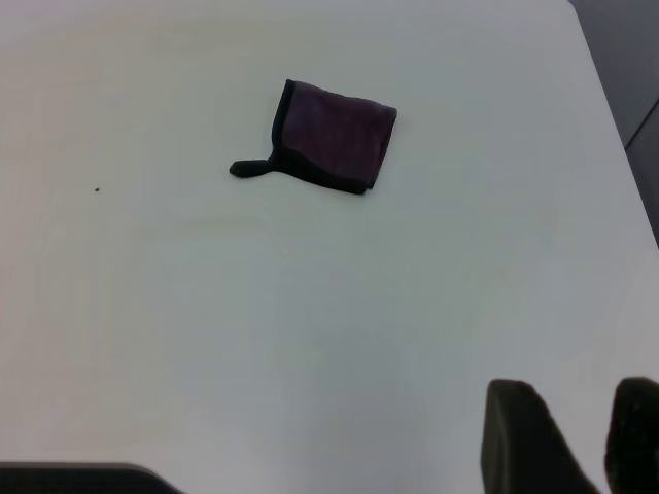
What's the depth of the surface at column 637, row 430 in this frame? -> 117 mm.
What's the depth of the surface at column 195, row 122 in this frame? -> 631 mm.
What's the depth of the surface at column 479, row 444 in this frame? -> 486 mm.
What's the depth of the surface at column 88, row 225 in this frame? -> 562 mm.
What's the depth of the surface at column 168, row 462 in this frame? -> 464 mm.
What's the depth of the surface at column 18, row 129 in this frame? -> 612 mm.
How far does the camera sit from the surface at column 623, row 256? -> 583 mm.
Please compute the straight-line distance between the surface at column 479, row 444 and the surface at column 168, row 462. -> 235 mm.
